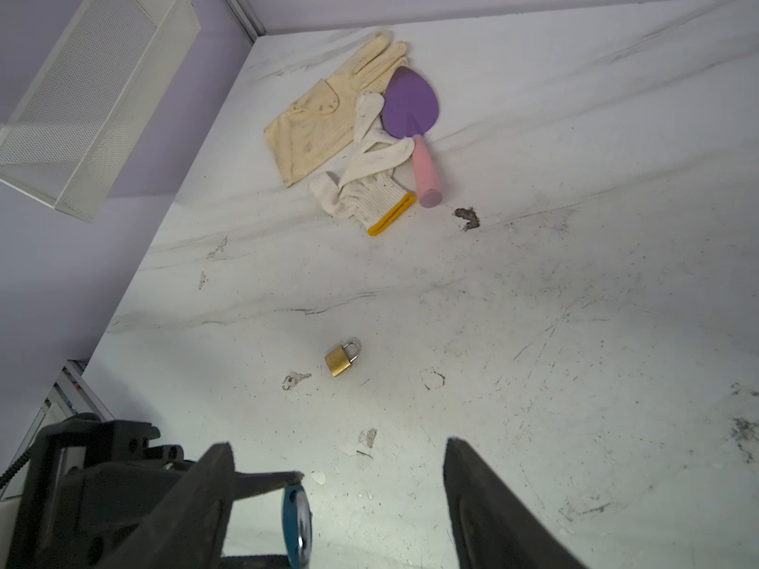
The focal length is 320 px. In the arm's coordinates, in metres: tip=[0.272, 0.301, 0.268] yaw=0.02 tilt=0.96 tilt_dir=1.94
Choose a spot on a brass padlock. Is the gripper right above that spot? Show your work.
Brass padlock: at (338, 360)
Going straight down, the gripper lands at: (449, 432)
Gap right in the picture ≈ -0.108 m
Gap up in the picture ≈ 0.069 m
Picture right, in the arm's axes = (cos(yaw), sin(yaw)) = (cos(0.02), sin(0.02)) = (1.000, 0.020)
Picture up, in the arm's axes = (-sin(yaw), cos(yaw)) = (-0.020, 1.000)
Move = gap right · picture right + gap up · picture up = -0.108 · (1.000, 0.020) + 0.069 · (-0.020, 1.000) = (-0.109, 0.067) m
Target = tip + move = (0.272, 0.301) + (-0.109, 0.067) = (0.163, 0.368) m
Length of the move = √((-0.109)² + 0.067²) = 0.128 m
Lined up (within 0.02 m)? 0.128 ≥ 0.02, so no
